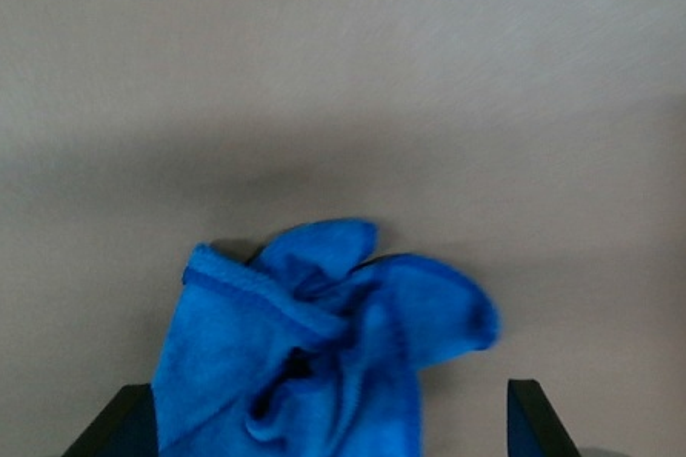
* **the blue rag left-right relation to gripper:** left
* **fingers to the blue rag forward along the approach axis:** 1.6 inches
